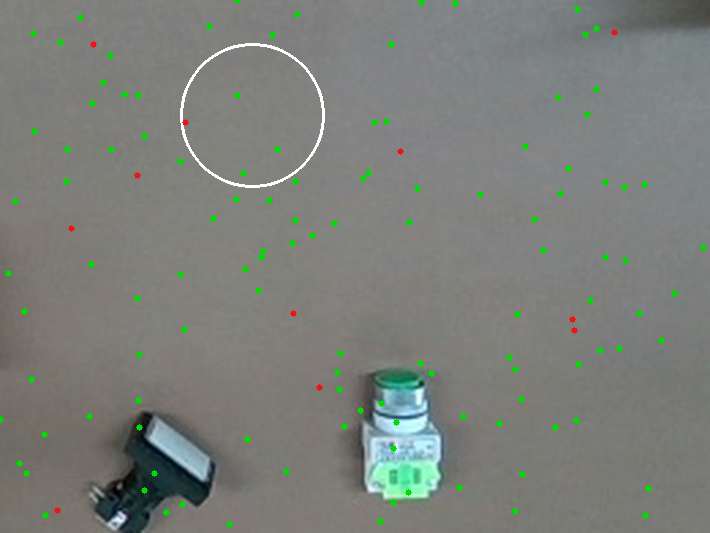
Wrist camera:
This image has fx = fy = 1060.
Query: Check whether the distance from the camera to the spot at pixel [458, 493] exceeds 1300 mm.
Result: No
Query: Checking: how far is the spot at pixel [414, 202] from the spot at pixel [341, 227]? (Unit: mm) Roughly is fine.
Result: A string stretched from the spot at pixel [414, 202] to the spot at pixel [341, 227] would measure 41 mm.
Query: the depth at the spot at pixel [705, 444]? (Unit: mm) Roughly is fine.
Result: The depth of the spot at pixel [705, 444] is 619 mm.
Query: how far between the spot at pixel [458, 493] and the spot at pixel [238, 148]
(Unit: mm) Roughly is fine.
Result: The spot at pixel [458, 493] and the spot at pixel [238, 148] are 227 mm apart.
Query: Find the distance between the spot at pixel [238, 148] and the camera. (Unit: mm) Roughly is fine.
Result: In camera coordinates, the spot at pixel [238, 148] has a depth of 550 mm.
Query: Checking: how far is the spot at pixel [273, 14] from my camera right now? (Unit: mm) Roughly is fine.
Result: The picture puts the spot at pixel [273, 14] at a depth of 540 mm.
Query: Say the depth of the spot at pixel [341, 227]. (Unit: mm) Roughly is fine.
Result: The distance between the lens and the spot at pixel [341, 227] is 566 mm.
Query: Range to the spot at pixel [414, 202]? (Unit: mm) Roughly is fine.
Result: From the viewpoint of this photo, the spot at pixel [414, 202] is 570 mm away.
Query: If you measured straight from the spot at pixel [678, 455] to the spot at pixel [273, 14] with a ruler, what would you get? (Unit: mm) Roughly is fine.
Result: The distance of the spot at pixel [678, 455] from the spot at pixel [273, 14] is about 328 mm.
